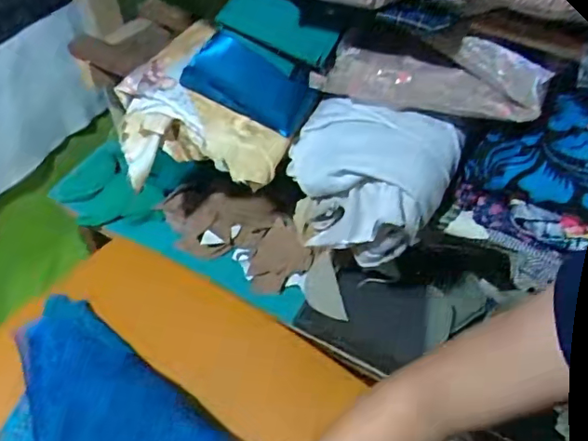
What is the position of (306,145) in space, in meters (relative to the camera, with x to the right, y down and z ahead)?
(0.015, -0.089, 0.649)

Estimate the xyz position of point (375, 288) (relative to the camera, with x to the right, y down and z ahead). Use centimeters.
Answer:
(12.9, 10.9, 86.5)

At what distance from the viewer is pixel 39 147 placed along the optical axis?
1001 mm

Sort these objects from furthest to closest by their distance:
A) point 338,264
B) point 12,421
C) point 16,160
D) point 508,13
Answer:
point 16,160 > point 338,264 > point 12,421 > point 508,13

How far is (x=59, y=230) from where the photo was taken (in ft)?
3.423

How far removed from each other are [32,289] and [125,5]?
56.8 centimetres

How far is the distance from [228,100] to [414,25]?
0.251 metres

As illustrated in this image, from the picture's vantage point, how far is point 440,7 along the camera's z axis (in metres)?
0.482

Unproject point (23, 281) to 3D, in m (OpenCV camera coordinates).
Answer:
(-0.523, 0.118, 1.055)

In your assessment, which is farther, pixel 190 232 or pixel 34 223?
pixel 34 223

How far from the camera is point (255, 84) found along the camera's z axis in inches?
25.44

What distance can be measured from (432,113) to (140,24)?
0.628 metres

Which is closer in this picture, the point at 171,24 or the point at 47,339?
the point at 47,339

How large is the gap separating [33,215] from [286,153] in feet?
1.932

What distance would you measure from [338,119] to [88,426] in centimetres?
41.7

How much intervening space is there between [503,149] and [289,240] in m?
0.445

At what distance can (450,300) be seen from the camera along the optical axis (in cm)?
84.2

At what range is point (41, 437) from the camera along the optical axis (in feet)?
1.722

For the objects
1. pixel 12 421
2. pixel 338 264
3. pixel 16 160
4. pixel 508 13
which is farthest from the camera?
pixel 16 160

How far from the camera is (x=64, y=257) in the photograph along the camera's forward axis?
1.073 meters

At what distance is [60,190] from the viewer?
3.209 ft

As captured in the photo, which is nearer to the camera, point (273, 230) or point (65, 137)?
point (273, 230)

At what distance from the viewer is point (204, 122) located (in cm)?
67.3
